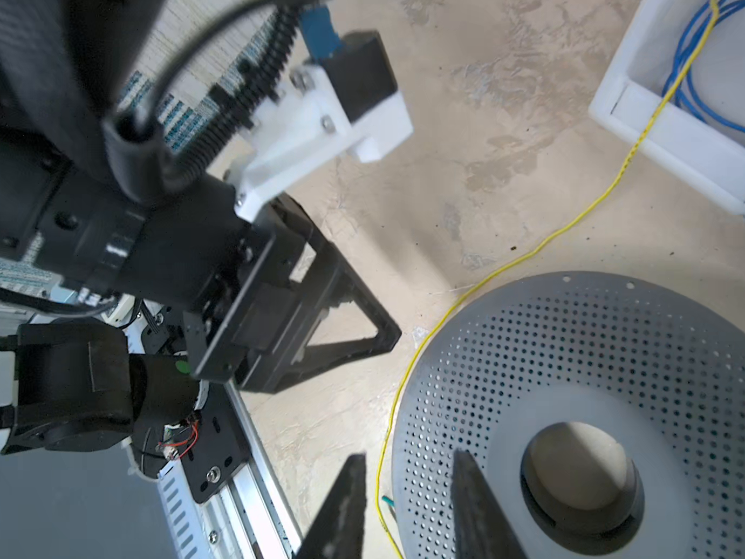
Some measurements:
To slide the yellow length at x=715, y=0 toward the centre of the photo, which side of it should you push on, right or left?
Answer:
right
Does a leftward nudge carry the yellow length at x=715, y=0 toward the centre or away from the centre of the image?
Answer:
toward the centre
